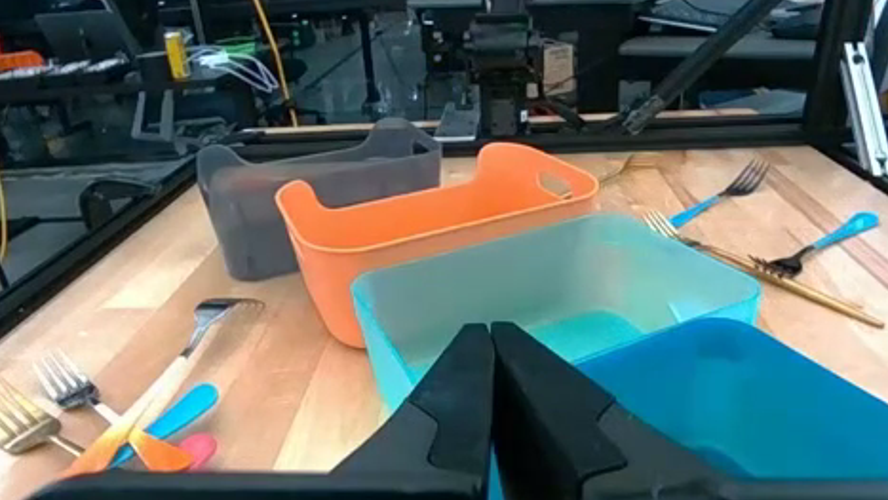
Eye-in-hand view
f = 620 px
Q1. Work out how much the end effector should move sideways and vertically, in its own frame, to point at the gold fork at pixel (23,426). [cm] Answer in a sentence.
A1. In the end effector's frame, pointing the fingers straight at the gold fork at pixel (23,426) calls for a shift of 23.4 cm left and 15.7 cm down.

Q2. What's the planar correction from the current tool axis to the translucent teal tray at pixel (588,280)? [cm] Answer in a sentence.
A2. The sideways and vertical offset from the gripper's axis to the translucent teal tray at pixel (588,280) is 9.5 cm right and 10.9 cm down.

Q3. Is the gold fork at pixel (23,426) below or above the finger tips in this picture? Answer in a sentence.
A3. In the picture, the gold fork at pixel (23,426) is below the finger tips.

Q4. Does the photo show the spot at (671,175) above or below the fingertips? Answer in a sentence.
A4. The spot at (671,175) appears above the fingertips in the photo.

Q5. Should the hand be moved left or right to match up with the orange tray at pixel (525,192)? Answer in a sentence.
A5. To grasp the orange tray at pixel (525,192), the jaws have to slide right.

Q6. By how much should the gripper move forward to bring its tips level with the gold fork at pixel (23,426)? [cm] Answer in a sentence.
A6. The along-axis distance from the fingertips to the gold fork at pixel (23,426) works out to 18.4 cm.

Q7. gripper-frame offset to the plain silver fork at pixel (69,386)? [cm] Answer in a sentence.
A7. In the end effector's frame, the offset from the fingertips to the plain silver fork at pixel (69,386) is 22.7 cm left, 15.4 cm down and 21.8 cm forward.

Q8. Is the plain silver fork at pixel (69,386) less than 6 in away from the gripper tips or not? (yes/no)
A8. No.

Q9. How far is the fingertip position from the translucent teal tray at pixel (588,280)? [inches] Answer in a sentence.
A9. The translucent teal tray at pixel (588,280) is located 12.4 in from the end effector's fingertips.

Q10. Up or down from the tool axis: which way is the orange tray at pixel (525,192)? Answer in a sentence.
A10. To aim directly at the orange tray at pixel (525,192), the end effector must shift, in its own frame, down.

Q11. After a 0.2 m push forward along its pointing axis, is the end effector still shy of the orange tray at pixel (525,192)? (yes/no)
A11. Yes.

